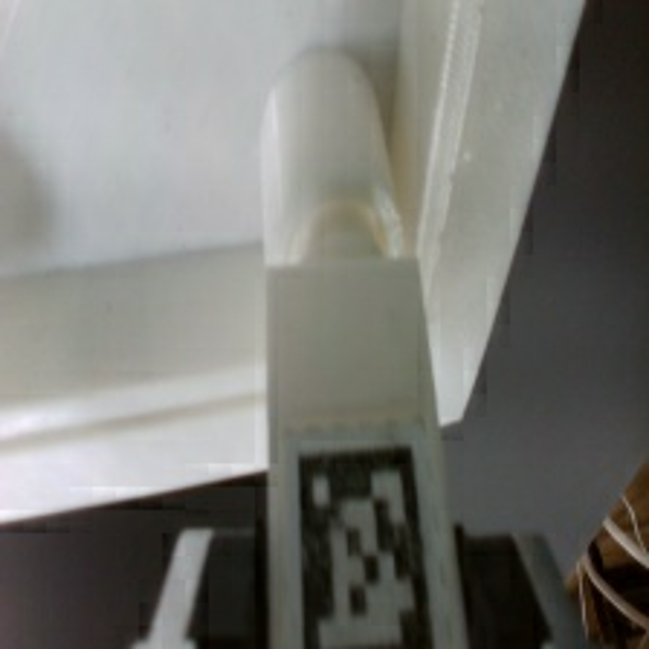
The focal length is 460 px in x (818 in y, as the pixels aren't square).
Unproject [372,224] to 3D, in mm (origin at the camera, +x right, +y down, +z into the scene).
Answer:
(9, -12, 100)

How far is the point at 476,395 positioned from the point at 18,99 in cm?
16.9

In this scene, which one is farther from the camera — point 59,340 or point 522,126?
point 59,340

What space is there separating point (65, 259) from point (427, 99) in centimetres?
10.1

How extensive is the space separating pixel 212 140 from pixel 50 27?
37 millimetres

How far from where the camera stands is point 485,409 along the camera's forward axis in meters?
0.203

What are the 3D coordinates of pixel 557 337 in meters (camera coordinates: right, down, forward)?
(0.092, 0.004, 0.186)

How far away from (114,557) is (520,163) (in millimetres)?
201

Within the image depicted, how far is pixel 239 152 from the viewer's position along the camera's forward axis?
0.397 feet

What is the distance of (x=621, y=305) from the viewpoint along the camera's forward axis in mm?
183

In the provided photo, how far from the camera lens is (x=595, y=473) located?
0.826ft

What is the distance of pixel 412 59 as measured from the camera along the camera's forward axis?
10.7 cm

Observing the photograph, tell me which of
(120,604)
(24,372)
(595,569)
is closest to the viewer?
(24,372)

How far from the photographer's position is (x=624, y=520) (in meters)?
2.011

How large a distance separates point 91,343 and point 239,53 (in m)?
0.059

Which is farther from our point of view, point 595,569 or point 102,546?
point 595,569

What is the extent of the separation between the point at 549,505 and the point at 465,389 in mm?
156

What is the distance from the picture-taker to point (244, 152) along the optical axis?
12.1cm

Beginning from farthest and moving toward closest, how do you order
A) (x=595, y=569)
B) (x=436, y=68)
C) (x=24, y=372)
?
(x=595, y=569) → (x=24, y=372) → (x=436, y=68)

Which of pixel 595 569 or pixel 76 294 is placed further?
pixel 595 569

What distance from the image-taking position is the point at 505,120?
9.5 centimetres

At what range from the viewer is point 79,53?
103mm

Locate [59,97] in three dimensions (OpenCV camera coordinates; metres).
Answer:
(-0.063, -0.029, 0.107)
